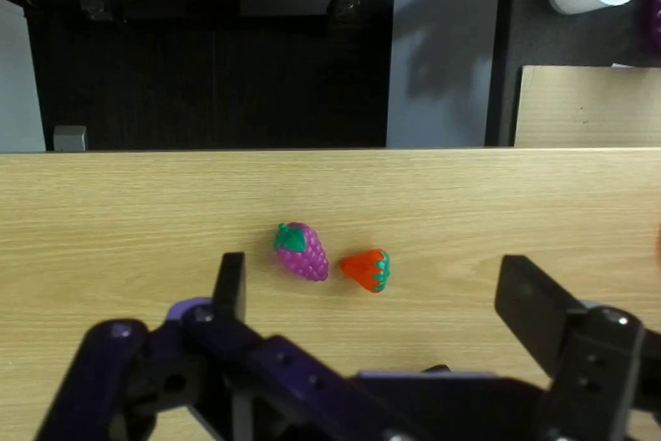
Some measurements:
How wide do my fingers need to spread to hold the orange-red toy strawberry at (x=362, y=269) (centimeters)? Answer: 5.1 cm
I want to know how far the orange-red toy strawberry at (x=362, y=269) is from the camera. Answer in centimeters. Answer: 48.4 cm
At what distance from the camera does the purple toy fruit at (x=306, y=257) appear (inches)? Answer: 18.3 in
